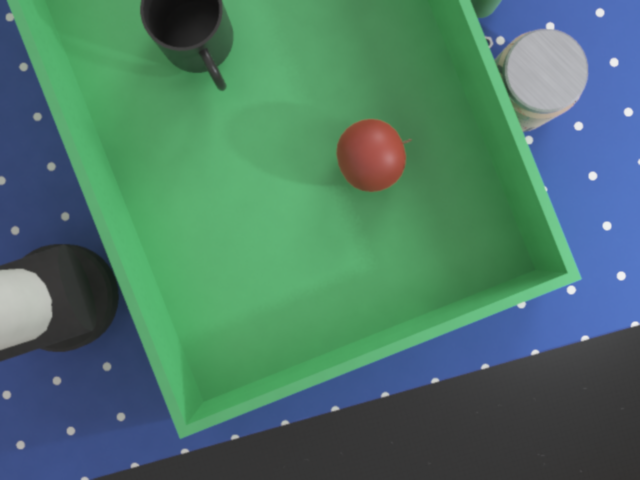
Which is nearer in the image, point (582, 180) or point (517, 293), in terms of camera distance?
point (517, 293)

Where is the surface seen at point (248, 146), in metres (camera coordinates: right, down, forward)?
(-0.076, -0.100, 0.891)

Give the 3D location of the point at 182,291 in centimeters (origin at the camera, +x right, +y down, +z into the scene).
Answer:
(-14.7, 5.5, 88.9)

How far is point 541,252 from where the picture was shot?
2.746ft

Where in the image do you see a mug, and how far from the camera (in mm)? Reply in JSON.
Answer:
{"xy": [188, 31], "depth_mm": 888}

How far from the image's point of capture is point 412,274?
2.918 feet

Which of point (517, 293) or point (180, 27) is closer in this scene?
point (517, 293)

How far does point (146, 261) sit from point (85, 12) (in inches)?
10.82

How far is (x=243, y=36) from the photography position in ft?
2.926

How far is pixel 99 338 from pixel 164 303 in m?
0.080

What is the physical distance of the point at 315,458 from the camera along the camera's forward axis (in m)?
1.572

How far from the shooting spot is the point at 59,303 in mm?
738

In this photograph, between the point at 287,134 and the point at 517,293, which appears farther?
the point at 287,134

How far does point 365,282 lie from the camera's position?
88.9 centimetres

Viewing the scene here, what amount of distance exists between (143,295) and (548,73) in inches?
17.21

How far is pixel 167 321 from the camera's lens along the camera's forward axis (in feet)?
2.847

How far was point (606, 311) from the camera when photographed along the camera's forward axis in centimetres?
89.2

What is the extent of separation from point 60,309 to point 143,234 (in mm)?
169
